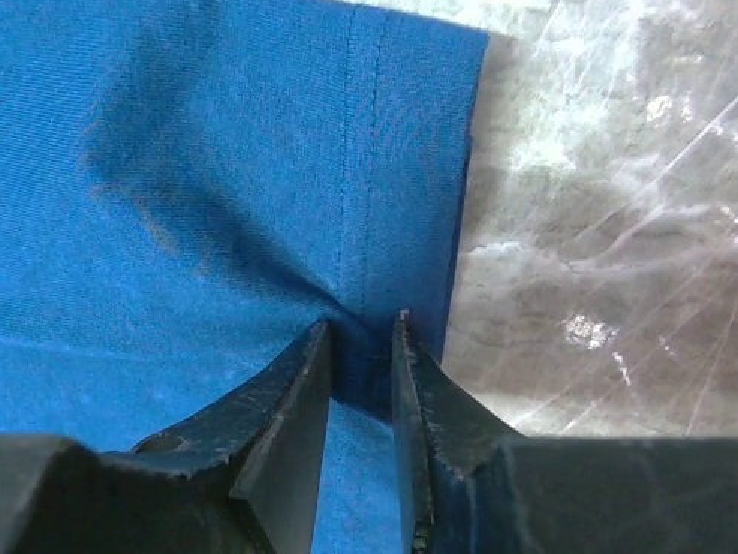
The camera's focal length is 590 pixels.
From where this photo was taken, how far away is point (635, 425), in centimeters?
around 15.9 cm
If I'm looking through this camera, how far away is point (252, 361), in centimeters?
around 16.5 cm
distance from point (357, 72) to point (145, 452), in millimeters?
around 86 mm
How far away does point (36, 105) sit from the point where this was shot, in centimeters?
around 13.3 cm
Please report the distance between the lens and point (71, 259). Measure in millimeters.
around 153 mm
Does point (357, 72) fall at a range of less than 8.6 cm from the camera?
no
